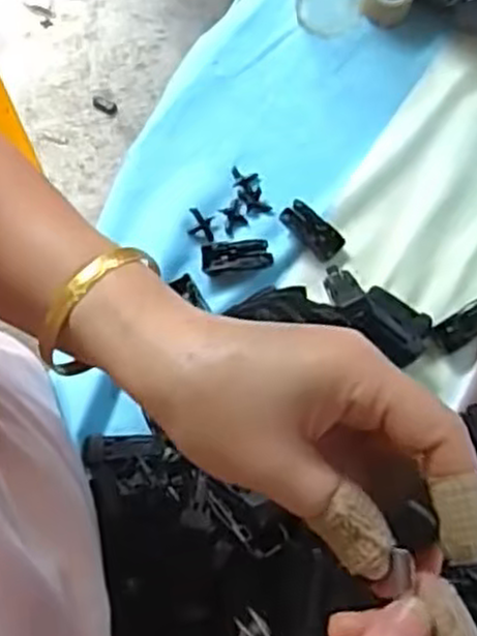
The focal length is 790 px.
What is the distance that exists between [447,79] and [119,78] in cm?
111.4

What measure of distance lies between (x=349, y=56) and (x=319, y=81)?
3.4 centimetres

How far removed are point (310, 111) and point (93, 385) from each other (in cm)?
25.8

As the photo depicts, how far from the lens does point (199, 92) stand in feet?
1.956

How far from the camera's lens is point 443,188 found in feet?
1.865

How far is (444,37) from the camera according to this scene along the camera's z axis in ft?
1.982

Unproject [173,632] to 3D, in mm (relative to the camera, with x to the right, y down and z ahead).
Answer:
(-33, 155, 417)

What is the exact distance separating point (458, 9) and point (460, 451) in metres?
0.438

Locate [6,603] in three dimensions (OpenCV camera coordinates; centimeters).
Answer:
(-6.8, 8.2, 24.2)

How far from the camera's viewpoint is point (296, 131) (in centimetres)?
58.4

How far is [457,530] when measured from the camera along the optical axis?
0.254m

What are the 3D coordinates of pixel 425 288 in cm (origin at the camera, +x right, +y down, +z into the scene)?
(12.7, -2.3, 54.1)

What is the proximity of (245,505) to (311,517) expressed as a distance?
138mm

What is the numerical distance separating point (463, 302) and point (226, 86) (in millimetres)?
240

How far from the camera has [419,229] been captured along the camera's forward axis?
0.557 m

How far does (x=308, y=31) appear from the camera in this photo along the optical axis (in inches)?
24.01

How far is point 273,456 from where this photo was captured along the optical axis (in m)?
0.259

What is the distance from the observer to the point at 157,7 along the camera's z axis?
1632mm
